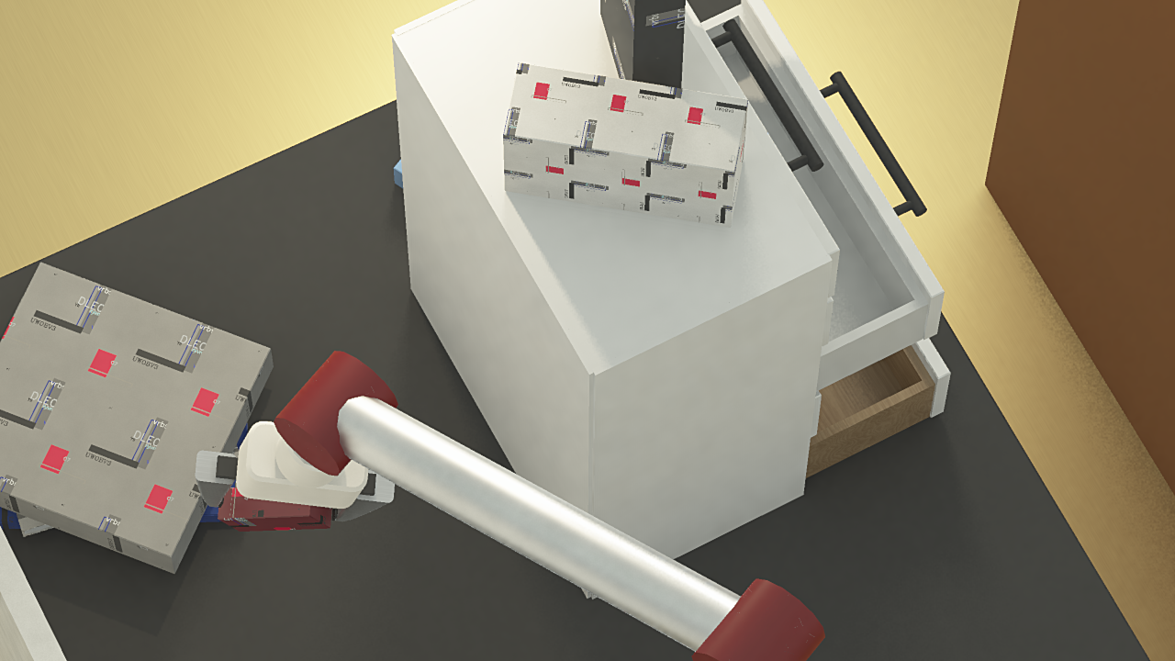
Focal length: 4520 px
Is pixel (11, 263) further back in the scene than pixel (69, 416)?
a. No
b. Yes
b
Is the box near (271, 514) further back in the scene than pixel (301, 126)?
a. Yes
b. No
b
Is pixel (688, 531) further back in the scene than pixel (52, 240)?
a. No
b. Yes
a
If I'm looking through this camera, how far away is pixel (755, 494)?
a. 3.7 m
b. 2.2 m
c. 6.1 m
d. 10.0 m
a
